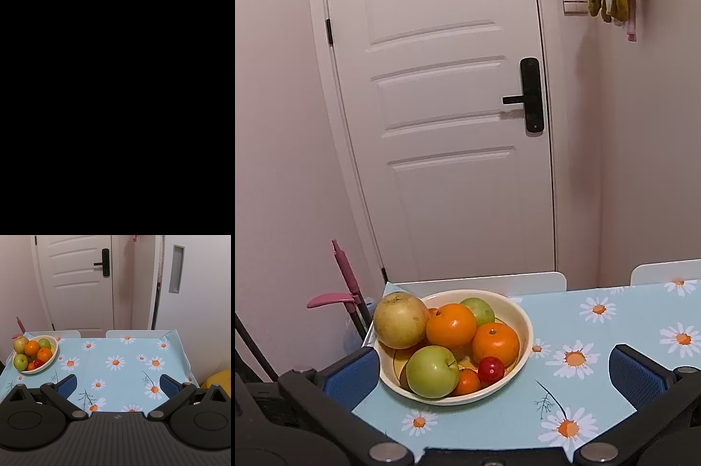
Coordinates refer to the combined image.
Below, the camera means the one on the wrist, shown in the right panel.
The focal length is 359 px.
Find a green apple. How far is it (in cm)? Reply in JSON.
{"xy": [432, 371], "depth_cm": 33.7}
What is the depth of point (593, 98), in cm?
115.8
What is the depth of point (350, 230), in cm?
137.4
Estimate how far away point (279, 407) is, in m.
0.081
